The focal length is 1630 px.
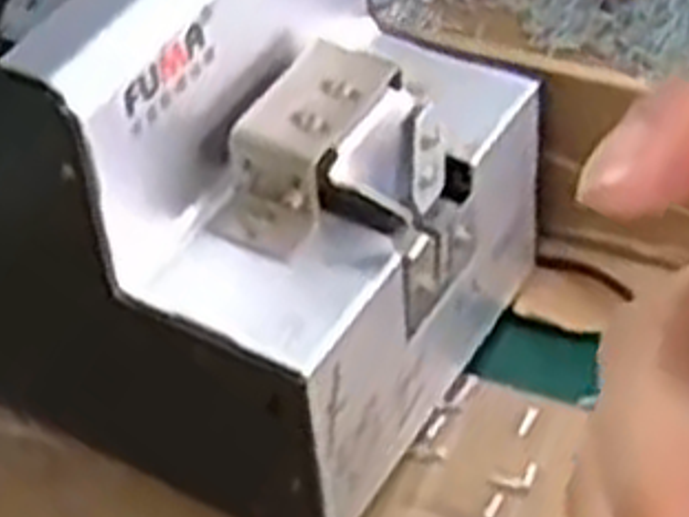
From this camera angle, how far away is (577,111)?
18.89 inches

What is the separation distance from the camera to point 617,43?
579mm

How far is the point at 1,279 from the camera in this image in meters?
0.47

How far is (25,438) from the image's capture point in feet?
1.57

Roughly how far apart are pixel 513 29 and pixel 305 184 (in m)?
0.20

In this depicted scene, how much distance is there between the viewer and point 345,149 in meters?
0.41

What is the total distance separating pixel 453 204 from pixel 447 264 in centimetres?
1.6

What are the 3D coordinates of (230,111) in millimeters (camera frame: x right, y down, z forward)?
(-30, -39, 431)

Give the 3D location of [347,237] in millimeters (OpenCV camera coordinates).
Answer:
(1, -5, 414)

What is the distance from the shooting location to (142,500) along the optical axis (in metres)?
0.46

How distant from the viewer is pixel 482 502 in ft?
1.48

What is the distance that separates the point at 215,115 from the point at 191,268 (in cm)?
4.3

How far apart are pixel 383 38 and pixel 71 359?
0.13 meters

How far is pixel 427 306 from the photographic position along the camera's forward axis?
43.2cm

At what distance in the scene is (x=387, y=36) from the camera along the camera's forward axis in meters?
0.47

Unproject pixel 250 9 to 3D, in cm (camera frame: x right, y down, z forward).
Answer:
(-2.6, -6.9, 45.1)

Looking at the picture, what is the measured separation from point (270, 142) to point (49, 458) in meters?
0.13
